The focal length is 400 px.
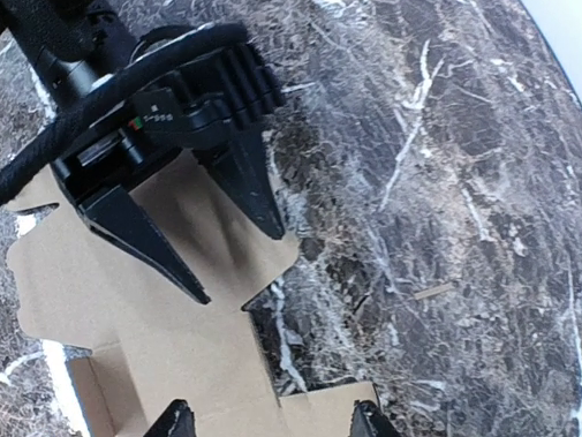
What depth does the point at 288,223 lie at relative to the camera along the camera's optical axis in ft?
0.853

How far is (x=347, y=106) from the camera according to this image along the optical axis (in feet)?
0.942

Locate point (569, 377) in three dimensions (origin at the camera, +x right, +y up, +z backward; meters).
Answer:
(0.244, -0.137, -0.266)

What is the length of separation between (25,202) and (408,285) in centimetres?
27.5

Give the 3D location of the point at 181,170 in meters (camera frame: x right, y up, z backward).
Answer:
(-0.073, 0.033, -0.257)

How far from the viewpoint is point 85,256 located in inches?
9.24

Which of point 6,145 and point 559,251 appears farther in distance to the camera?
point 559,251

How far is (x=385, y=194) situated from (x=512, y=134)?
0.475 feet

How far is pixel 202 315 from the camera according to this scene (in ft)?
0.782

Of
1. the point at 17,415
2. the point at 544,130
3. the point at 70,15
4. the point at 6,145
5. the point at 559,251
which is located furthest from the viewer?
the point at 544,130

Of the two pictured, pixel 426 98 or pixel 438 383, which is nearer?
pixel 438 383

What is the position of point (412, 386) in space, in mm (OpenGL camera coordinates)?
(84, -115, -247)

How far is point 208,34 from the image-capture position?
0.319 ft

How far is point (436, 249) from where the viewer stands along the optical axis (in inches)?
10.69

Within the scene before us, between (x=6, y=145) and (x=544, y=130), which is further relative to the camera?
(x=544, y=130)

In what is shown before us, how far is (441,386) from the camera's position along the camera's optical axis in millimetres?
250

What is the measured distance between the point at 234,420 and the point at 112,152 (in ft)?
0.575

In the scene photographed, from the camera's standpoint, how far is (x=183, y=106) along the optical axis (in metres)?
0.103

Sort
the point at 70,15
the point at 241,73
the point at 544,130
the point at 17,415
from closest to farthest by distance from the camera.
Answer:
1. the point at 241,73
2. the point at 70,15
3. the point at 17,415
4. the point at 544,130

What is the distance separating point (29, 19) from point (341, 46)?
0.784ft

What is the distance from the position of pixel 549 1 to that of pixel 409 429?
0.464m

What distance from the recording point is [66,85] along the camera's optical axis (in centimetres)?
16.4

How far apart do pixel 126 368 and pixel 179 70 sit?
19.8 cm
